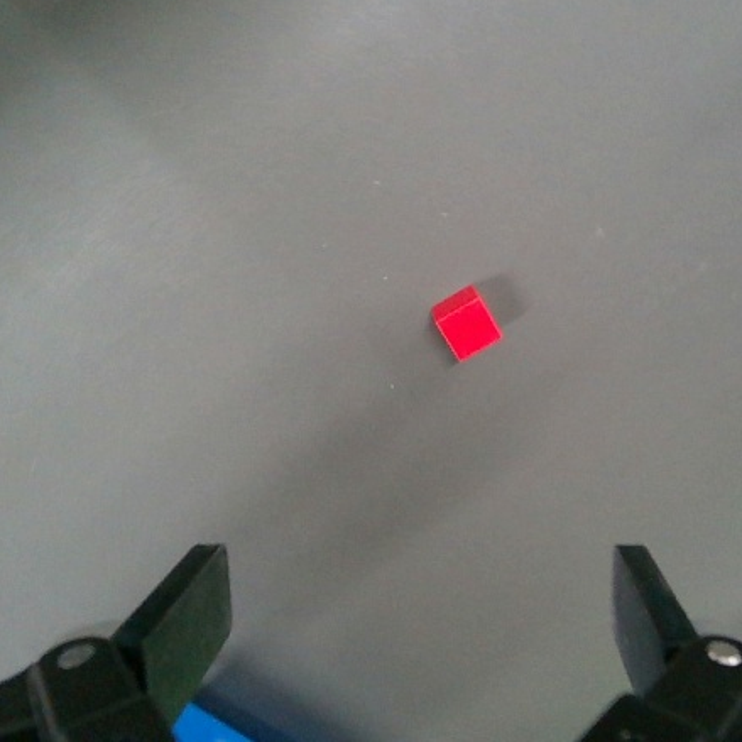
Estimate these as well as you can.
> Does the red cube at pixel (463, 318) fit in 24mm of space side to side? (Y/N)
N.
